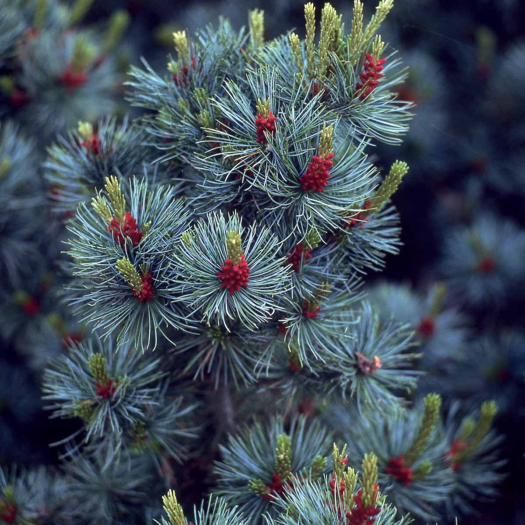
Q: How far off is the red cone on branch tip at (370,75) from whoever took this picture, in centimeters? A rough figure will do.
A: 63 centimeters.
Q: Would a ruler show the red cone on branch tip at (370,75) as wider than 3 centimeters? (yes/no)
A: No.
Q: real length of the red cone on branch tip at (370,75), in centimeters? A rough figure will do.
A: 3 centimeters.
